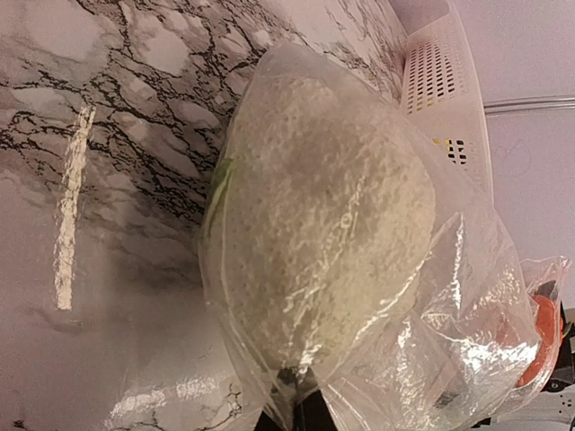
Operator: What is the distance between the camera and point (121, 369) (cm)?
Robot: Its depth is about 8.6 centimeters.
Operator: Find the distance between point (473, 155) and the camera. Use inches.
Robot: Depth: 10.8 inches.
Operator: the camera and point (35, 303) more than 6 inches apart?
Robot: no
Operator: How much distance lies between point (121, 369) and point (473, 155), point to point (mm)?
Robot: I get 335 millimeters.
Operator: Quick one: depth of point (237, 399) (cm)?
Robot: 12.8 centimeters from the camera.
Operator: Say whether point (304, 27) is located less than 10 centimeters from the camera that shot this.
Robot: no
